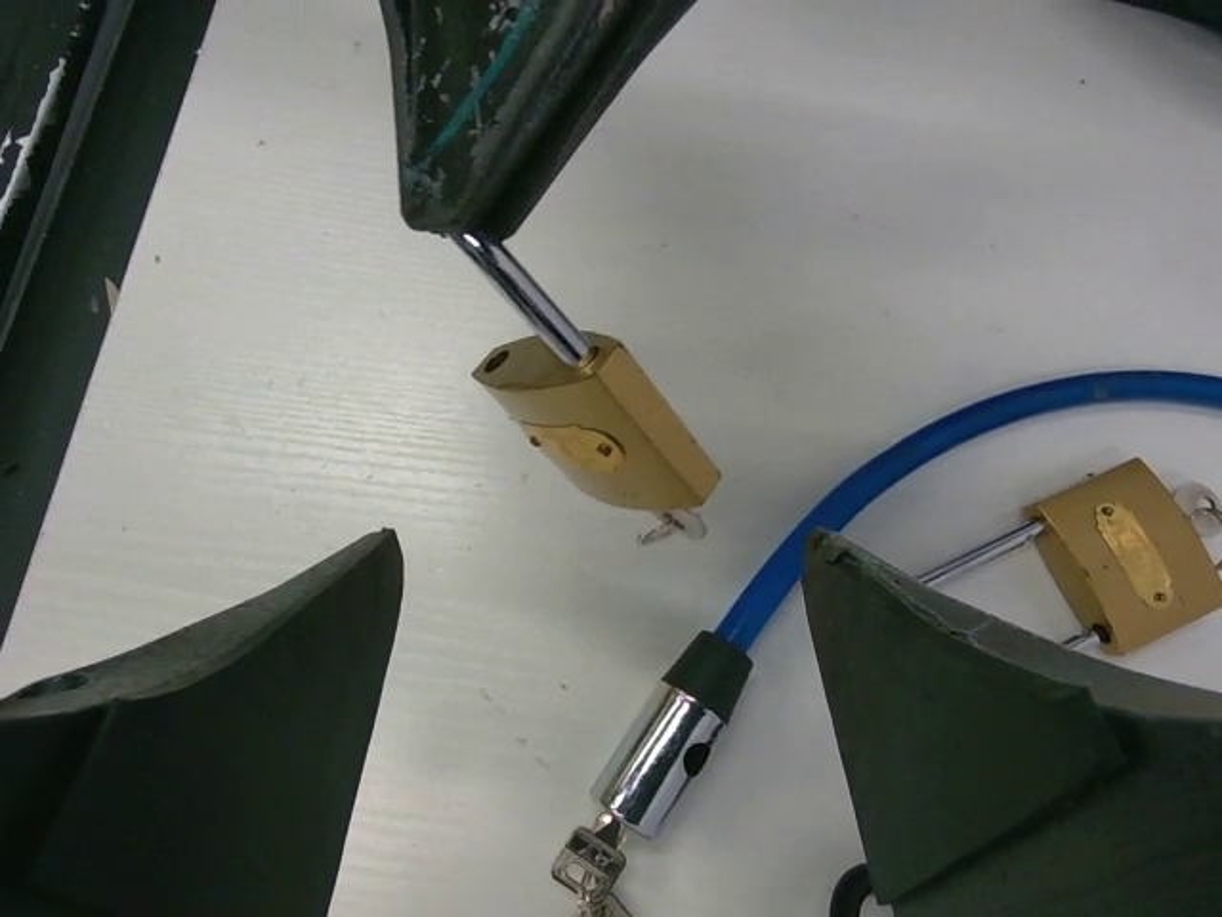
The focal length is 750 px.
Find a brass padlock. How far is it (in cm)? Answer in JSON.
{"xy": [596, 415], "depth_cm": 14.2}
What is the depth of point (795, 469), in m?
0.266
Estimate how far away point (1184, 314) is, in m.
0.302
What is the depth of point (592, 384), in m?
0.137
